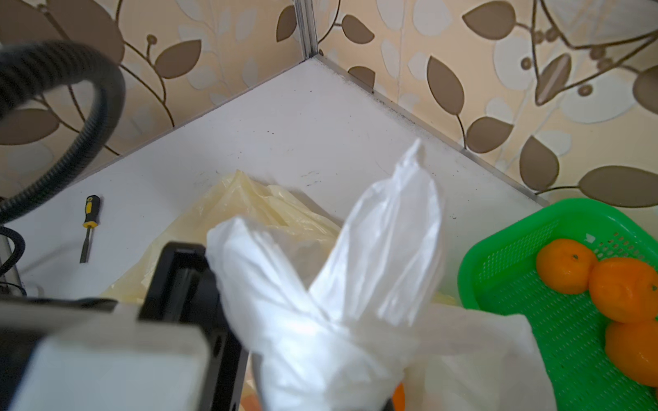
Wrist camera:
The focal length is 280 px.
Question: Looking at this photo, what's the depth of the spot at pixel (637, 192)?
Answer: 367 mm

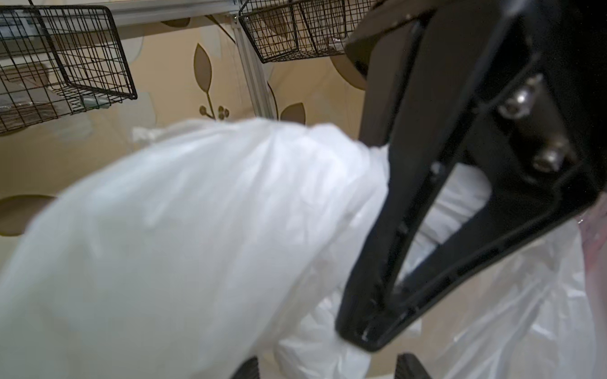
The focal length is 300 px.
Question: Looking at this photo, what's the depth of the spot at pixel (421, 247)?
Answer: 90 mm

